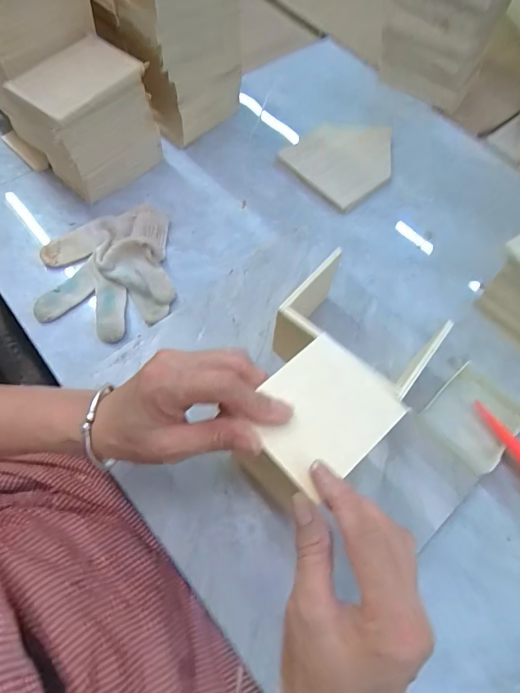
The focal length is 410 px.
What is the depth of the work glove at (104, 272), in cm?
41.6
